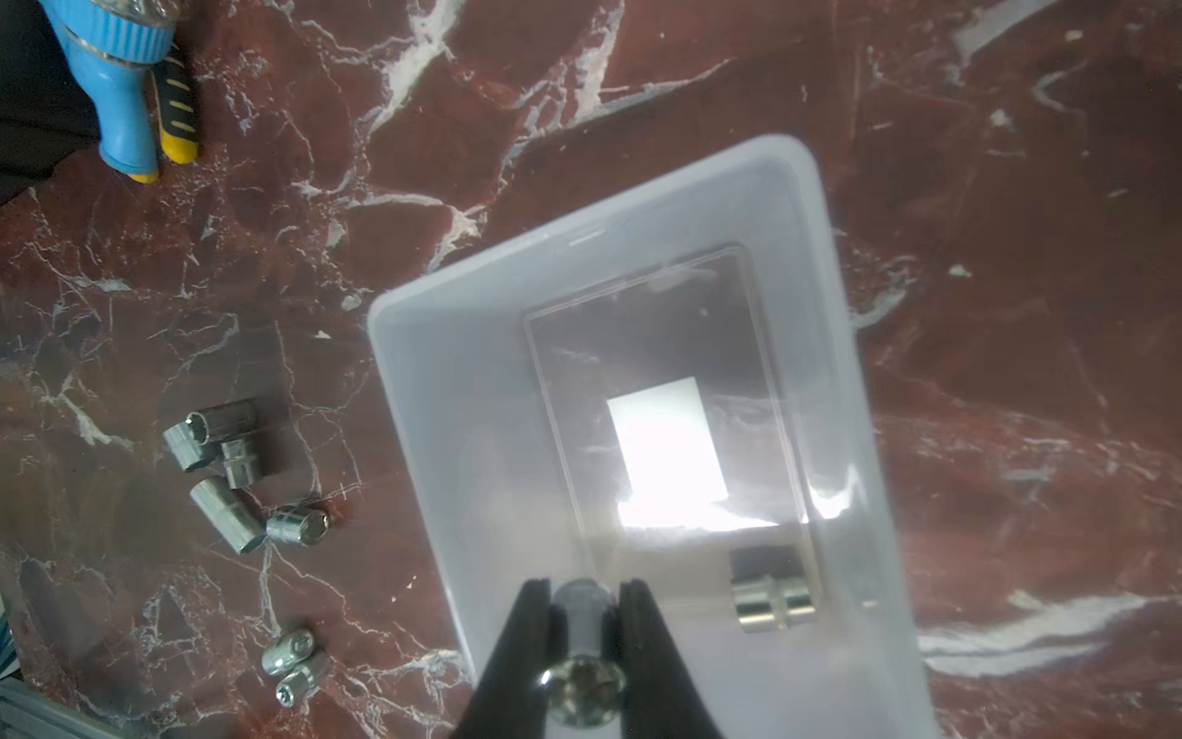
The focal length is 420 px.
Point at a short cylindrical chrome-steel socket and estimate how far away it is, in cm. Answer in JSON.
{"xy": [211, 494], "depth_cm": 24.6}
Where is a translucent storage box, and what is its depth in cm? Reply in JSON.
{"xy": [621, 375], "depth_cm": 16.5}
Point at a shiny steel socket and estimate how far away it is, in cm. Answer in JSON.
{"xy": [297, 524], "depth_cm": 22.0}
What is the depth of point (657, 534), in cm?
16.9
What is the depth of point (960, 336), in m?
0.129
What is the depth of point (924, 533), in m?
0.140
